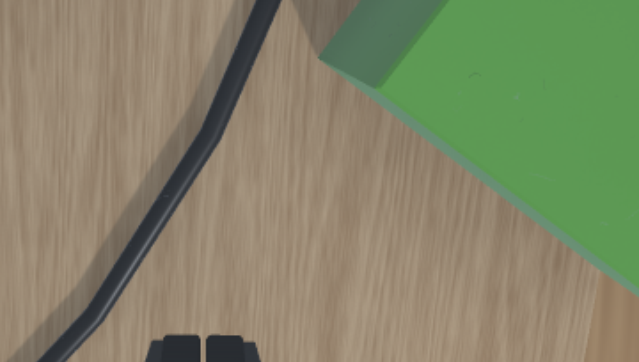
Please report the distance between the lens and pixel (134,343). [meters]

0.229 m

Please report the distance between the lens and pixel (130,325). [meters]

0.228 m

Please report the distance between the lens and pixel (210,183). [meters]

0.222 m

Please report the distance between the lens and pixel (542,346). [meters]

0.247 m

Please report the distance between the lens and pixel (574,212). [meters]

0.155 m

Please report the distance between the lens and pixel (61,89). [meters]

0.210 m

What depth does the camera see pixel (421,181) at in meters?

0.230 m

